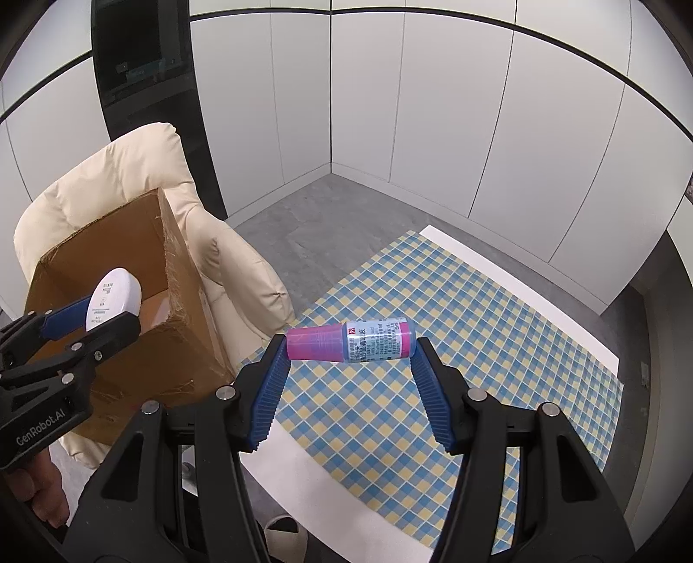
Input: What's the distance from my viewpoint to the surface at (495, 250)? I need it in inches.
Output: Looks like 47.2 in.
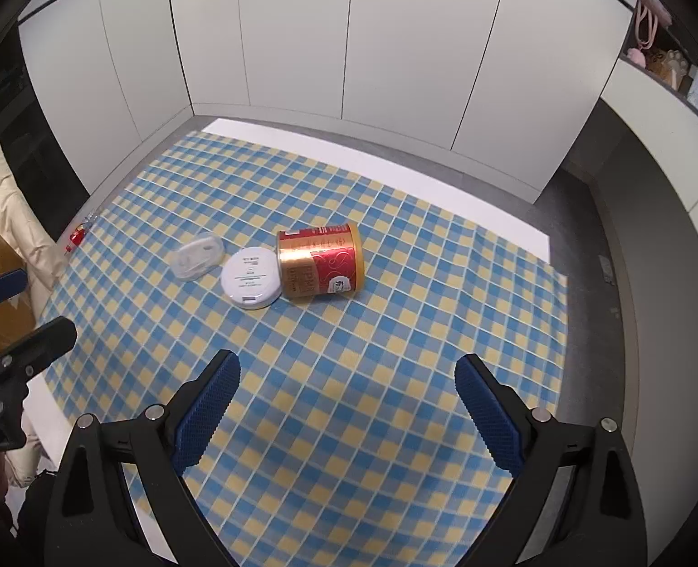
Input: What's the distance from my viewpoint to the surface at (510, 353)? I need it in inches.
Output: Looks like 8.9 in.
